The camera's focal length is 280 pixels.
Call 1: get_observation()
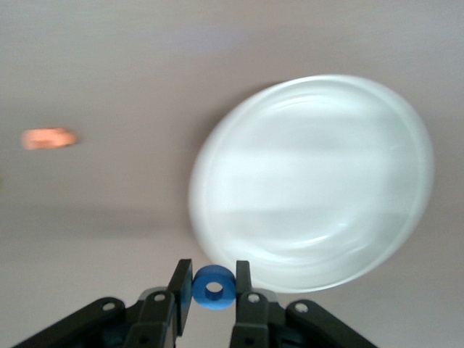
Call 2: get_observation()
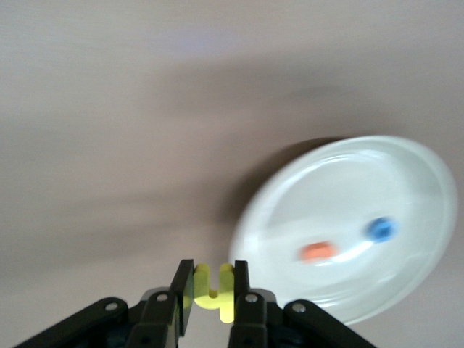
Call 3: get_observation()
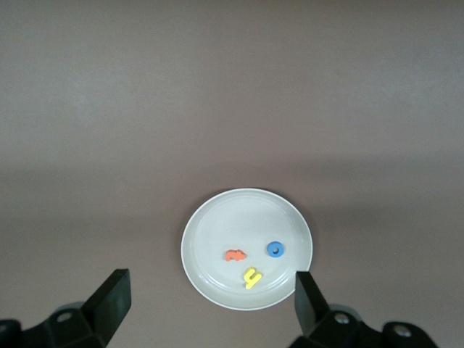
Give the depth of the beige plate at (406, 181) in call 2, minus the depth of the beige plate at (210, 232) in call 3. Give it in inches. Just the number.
-7.5
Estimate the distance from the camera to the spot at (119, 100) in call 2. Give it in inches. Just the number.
7.6
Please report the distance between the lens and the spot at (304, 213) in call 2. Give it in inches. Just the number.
9.6
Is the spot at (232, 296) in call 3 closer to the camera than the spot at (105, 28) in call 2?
No.
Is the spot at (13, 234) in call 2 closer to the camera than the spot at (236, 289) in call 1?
No.
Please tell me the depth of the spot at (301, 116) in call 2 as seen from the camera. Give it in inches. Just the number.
8.5
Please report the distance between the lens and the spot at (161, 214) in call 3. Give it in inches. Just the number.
17.3
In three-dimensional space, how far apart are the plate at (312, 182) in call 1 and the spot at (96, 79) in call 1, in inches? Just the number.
7.8
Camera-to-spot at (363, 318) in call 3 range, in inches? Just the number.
18.4
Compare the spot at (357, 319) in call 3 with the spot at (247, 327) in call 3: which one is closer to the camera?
spot at (357, 319) in call 3
